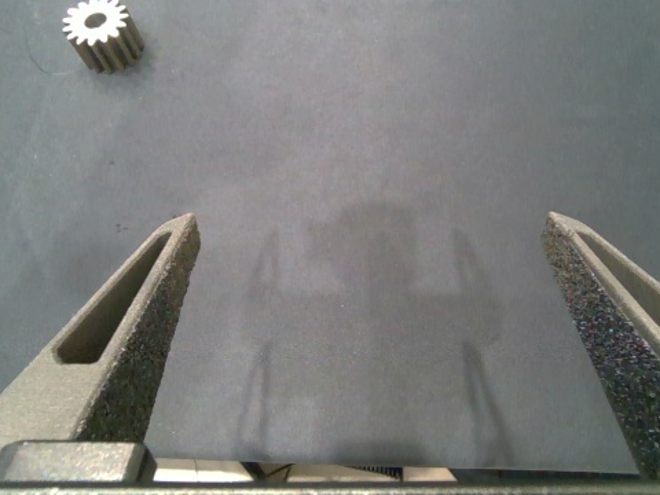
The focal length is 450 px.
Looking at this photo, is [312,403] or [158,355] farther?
[312,403]

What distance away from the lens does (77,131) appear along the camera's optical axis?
283 millimetres

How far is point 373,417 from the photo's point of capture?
21.2 cm

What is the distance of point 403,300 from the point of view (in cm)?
23.4

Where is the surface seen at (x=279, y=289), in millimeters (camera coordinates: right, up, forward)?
(-27, -22, 238)

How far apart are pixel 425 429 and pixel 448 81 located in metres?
0.21

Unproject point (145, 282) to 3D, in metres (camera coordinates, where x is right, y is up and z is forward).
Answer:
(-0.040, -0.008, 0.095)

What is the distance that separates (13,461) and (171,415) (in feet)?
0.55

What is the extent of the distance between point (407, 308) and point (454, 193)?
0.07 metres

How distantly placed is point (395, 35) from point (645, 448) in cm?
28.8

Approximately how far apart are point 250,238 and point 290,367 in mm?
75

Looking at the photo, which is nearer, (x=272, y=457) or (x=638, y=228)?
(x=272, y=457)

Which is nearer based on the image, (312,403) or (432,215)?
(312,403)

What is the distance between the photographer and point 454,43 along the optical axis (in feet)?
0.98

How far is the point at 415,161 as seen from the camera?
26.6 centimetres

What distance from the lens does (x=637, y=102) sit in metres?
0.28

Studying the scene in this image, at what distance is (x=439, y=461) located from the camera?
0.20m

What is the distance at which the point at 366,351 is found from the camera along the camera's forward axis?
224 millimetres

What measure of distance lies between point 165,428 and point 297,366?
0.07m

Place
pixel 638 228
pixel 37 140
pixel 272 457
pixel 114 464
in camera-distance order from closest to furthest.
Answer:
pixel 114 464, pixel 272 457, pixel 638 228, pixel 37 140

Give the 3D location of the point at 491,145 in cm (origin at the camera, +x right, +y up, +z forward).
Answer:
(9.7, 6.2, 26.8)

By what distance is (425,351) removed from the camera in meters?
0.22

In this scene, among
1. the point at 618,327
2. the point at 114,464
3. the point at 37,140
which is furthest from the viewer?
the point at 37,140
